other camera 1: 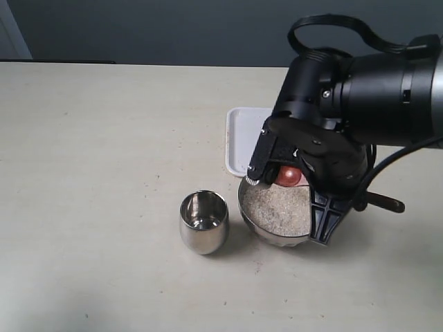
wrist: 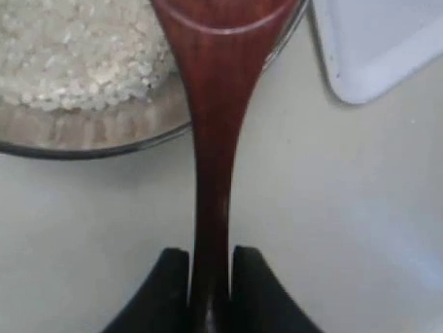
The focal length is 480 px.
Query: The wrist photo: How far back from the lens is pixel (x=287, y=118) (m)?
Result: 0.274 m
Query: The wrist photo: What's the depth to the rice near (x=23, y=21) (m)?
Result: 0.140 m
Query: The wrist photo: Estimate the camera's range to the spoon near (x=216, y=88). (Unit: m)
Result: 0.093 m
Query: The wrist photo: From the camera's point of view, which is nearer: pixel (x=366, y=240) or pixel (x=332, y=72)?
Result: pixel (x=332, y=72)
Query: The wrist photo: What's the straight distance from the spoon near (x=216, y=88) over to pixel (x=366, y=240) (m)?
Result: 0.334 m
